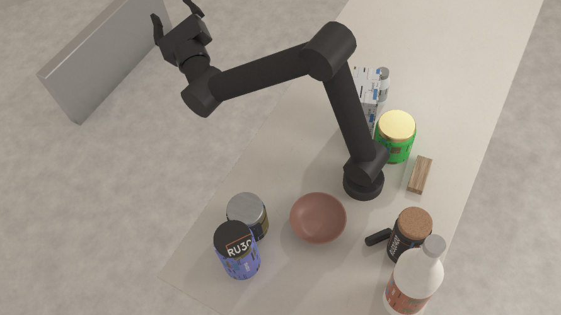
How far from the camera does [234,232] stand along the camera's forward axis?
2.792 feet

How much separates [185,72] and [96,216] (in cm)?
126.4

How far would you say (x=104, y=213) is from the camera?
6.378 ft

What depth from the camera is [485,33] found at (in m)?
1.273

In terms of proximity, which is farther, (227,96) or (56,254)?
(56,254)

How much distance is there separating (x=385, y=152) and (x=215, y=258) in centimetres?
42.6

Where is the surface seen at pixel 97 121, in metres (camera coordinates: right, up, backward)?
(-0.891, 0.173, -2.214)

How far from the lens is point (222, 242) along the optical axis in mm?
842

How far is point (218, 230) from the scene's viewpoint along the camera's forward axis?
2.804 ft

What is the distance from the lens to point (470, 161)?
105.9 centimetres

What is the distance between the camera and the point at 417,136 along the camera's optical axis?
3.629ft

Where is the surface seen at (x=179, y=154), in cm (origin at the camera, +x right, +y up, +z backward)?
(-46.0, 1.6, -208.0)

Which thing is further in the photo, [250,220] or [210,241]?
[210,241]

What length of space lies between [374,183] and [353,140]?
0.165m

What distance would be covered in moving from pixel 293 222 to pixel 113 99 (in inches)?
63.64

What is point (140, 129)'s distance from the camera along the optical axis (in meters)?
2.171
